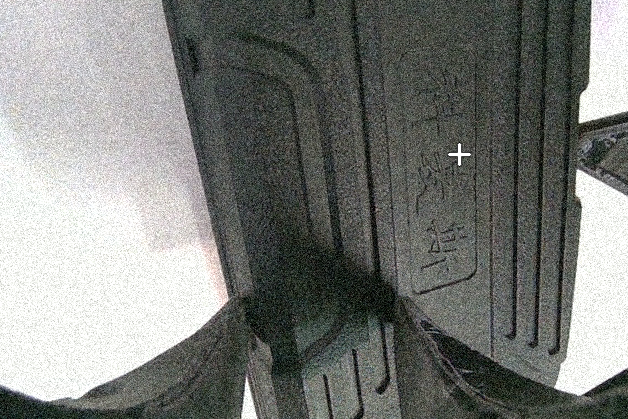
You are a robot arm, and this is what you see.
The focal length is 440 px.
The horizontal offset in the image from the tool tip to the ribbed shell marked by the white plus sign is 4.4 cm to the right.
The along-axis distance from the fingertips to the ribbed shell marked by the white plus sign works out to 3.2 cm.
